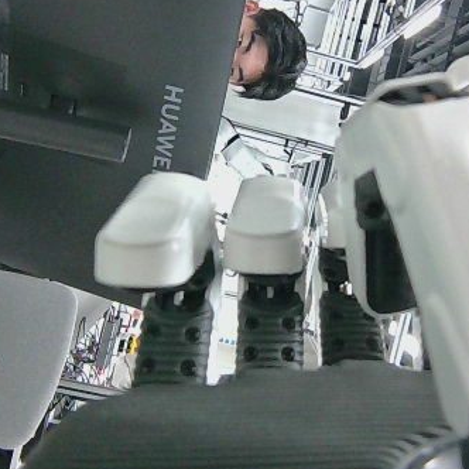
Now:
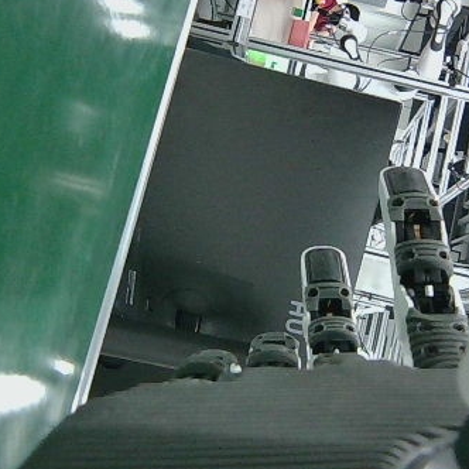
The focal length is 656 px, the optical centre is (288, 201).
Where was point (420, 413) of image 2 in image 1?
on the gripper
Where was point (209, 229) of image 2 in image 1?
[79, 9]
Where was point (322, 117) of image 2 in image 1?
out of view
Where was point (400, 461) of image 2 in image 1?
moved
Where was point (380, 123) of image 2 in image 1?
out of view
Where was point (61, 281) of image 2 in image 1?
out of view
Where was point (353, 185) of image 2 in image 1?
out of view
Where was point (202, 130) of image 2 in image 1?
out of view
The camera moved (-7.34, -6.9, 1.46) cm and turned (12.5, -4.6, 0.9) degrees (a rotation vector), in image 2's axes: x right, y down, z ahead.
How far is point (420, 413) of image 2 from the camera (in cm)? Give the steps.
Match in image 1: it moves with the camera, so can't triangulate
Estimated depth ≈ 8.7 cm
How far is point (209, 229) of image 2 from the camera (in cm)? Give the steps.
Match in image 1: (79, 9)
Lens distortion: small
With the camera's turn undone = (79, 9) rotated by (-12.5, 4.6, -0.9) degrees = (141, 162)
Parallax in x = 141 - 209 = -68 px
Pixels from centre = 141 - 288 = -147 px
Depth = (focal length · move right - pixels from centre · move ahead) / parallax = (656 · (-7.34) - (-147) · 1.46) / (-68) = (-4815.04 - (-214.62)) / (-68) = -4600.42 / (-68) = 67.7 cm
